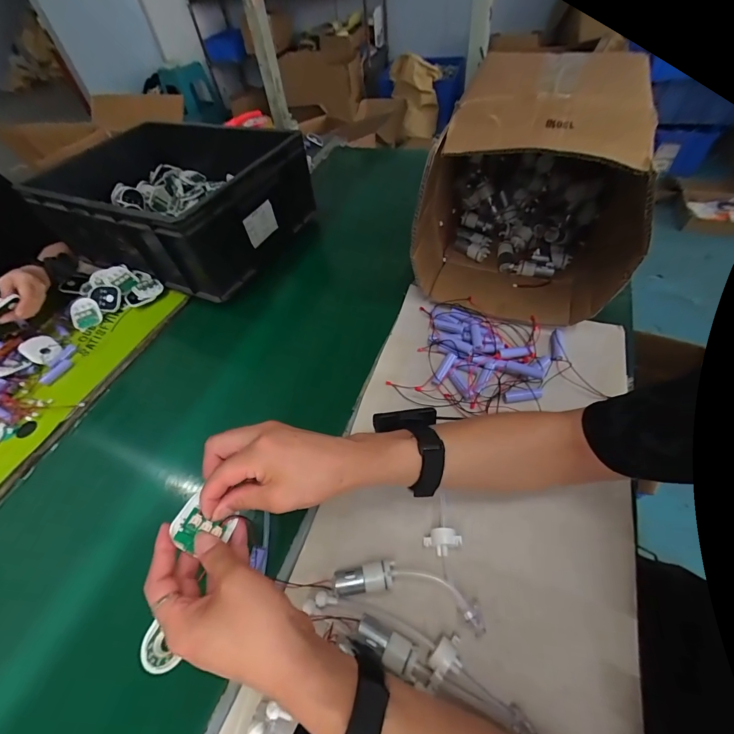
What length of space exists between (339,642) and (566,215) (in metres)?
0.705

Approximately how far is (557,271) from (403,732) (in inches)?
25.04

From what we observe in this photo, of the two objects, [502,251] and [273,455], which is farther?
[502,251]

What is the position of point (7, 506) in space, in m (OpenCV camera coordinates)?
(-0.481, 0.187, 0.485)

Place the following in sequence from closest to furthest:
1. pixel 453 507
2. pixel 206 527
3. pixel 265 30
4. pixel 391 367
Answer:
pixel 206 527
pixel 453 507
pixel 391 367
pixel 265 30

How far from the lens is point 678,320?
69.62 inches

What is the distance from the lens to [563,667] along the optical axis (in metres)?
0.329

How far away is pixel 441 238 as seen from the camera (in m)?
0.655

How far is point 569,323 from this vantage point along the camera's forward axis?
54.4 centimetres

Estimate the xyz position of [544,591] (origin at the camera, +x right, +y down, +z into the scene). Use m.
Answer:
(0.179, 0.225, 0.365)

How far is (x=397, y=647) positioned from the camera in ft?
1.078

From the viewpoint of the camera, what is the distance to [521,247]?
638 mm

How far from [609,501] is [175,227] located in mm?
691

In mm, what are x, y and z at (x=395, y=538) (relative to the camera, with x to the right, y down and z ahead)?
(32, 190, 402)

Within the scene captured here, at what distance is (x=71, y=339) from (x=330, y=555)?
24.80 inches

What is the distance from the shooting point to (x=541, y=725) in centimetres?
30.5

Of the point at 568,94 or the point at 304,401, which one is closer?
the point at 568,94

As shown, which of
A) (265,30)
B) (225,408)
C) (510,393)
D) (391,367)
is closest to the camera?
(510,393)

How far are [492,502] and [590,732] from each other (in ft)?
0.631

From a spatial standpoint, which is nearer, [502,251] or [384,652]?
[384,652]

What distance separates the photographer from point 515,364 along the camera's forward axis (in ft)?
1.649

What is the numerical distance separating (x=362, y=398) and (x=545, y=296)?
34.9 centimetres

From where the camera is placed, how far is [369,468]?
32.9cm
